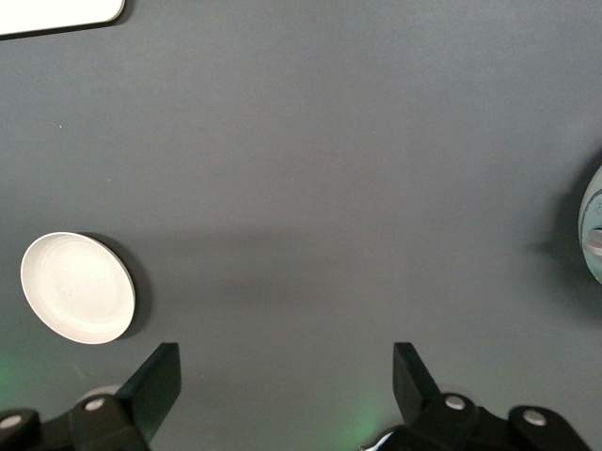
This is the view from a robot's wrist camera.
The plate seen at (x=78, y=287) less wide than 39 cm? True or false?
True

